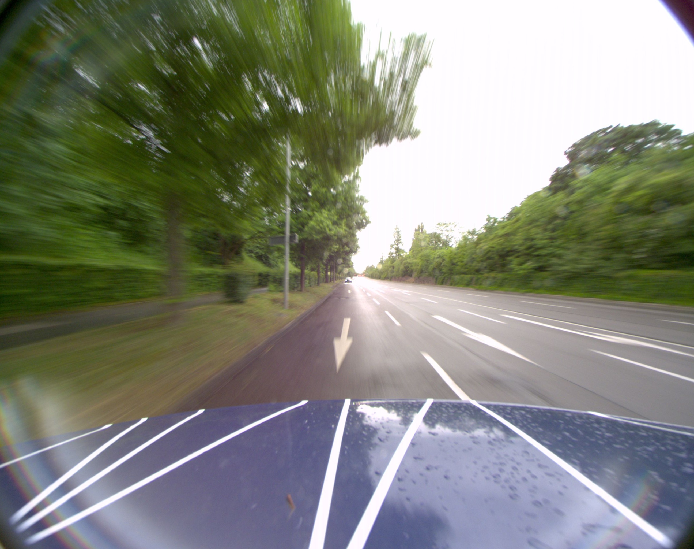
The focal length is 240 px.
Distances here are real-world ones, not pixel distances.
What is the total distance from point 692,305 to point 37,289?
2145 centimetres

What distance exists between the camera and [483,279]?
949 inches

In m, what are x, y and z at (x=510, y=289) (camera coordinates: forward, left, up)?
(20.17, -13.42, -0.99)

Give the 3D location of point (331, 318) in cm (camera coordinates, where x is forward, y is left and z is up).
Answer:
(987, 67, -165)

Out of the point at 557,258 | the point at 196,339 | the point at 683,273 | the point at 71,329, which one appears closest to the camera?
the point at 196,339

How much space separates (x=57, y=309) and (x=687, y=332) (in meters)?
16.4

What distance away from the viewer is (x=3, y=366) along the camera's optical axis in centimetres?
301

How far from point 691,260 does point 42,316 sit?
22.9 m

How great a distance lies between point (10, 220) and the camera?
251 inches

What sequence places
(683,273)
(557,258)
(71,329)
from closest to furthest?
1. (71,329)
2. (683,273)
3. (557,258)

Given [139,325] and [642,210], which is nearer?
[139,325]

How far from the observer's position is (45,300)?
5.90 metres

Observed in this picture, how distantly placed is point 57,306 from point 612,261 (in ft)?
74.2

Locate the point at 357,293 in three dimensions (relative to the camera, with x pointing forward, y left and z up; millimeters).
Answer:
(23762, -891, -1628)

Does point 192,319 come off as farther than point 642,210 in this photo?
No

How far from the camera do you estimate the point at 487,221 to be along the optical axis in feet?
86.3

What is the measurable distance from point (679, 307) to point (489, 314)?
25.2 ft

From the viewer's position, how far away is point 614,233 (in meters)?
13.2

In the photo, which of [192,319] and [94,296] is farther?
[94,296]

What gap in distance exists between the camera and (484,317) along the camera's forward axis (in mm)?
9206

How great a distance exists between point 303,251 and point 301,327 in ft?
31.3

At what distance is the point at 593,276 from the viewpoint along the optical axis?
13.6 meters

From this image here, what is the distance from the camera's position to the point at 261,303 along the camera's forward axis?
9.92m
